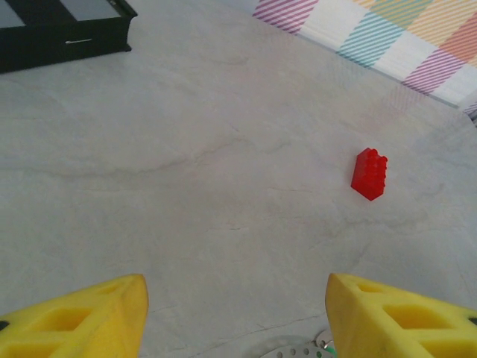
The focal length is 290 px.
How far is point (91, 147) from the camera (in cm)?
23.3
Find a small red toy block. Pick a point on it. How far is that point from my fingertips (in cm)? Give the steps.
Where the fingertips would meet: at (236, 290), depth ~ 9.3 cm
Small red toy block: at (370, 174), depth ~ 34.1 cm
Ahead = object depth - fingertip depth = 34.1 - 9.3 = 24.8 cm
Right of the fingertips ~ 15.8 cm
Down from the fingertips ~ -4.1 cm
Distance = sqrt(ahead**2 + right**2 + down**2) = sqrt(24.8**2 + 15.8**2 + (-4.1)**2) = 29.7 cm
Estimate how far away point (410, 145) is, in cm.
46.5
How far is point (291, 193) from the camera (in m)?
0.299
